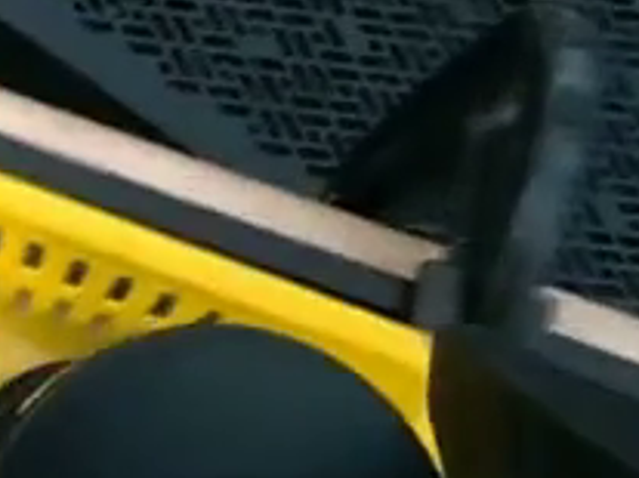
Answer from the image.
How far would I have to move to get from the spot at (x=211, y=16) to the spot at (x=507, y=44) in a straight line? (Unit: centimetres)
Roughly 32.1 cm in a straight line.
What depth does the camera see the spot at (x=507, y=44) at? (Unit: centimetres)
Its depth is about 20.3 cm.
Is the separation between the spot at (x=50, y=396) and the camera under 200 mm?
Yes
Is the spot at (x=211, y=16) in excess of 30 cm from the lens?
Yes
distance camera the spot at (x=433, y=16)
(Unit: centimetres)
It's about 53.9 cm away.
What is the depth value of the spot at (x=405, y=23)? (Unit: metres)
The depth is 0.535 m.
